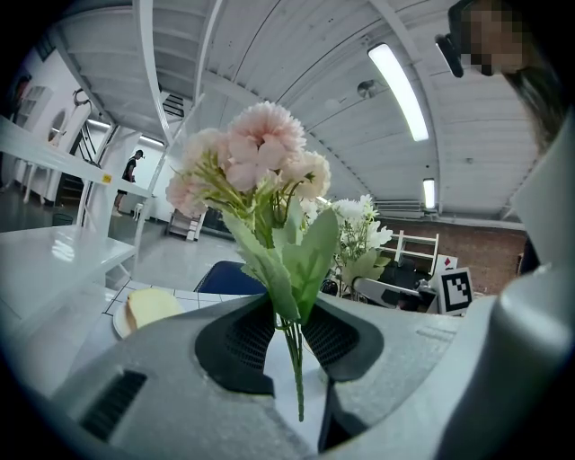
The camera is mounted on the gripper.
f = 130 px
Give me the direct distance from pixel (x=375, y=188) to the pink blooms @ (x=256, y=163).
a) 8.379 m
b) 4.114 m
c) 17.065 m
b) 4.114 m

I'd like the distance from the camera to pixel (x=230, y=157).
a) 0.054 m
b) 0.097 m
b) 0.097 m

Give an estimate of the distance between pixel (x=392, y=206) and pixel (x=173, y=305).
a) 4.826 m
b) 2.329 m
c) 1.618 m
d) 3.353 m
a) 4.826 m

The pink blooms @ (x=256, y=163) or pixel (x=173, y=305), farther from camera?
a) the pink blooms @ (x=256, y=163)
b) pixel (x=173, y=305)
b) pixel (x=173, y=305)

